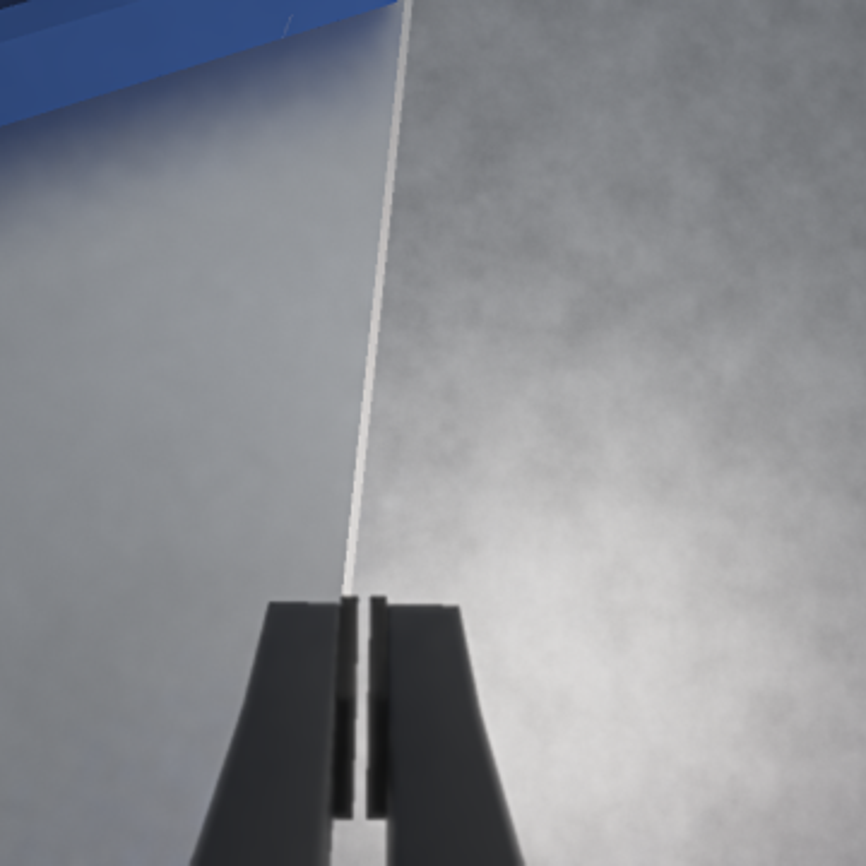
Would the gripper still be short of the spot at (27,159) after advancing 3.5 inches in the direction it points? yes
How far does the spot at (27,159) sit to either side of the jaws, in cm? left 7.5 centimeters
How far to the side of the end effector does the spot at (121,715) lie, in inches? left 2.0 inches
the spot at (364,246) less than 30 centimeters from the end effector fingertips yes
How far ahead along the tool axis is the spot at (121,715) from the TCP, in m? 0.112 meters
